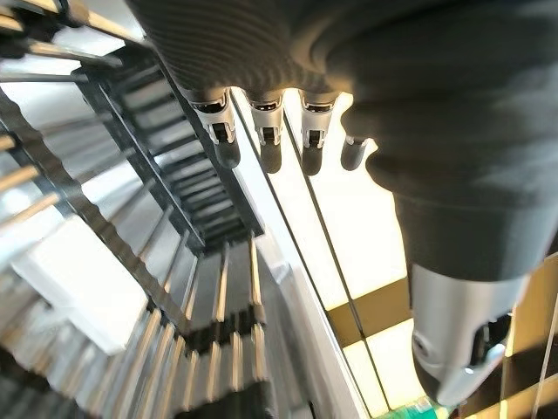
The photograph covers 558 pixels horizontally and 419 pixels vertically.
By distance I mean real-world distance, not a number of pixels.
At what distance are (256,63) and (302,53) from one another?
15 millimetres

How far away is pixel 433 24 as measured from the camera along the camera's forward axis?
0.130 feet

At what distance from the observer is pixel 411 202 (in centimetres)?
5.7

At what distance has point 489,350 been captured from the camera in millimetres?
62

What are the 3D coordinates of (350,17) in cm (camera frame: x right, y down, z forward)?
(1.1, -3.4, 4.5)

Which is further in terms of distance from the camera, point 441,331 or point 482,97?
point 441,331

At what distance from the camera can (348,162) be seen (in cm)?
16.1

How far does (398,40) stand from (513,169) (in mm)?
28

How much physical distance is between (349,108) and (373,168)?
0.015 m

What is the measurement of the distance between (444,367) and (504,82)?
0.064 meters

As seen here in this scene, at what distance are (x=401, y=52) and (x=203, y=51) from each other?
48mm

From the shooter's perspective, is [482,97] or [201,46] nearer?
[482,97]

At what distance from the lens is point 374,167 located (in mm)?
62

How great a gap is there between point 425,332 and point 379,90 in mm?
57

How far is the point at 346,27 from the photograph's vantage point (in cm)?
4.7

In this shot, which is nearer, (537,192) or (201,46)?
(537,192)

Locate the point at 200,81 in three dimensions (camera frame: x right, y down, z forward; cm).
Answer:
(-2.6, -4.5, 8.5)

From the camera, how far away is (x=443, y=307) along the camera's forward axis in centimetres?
6.1

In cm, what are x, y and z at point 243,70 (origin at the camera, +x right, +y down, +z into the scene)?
(-1.1, -4.2, 7.4)

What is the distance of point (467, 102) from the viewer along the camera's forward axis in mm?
43

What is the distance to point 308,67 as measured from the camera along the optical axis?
6.4 cm
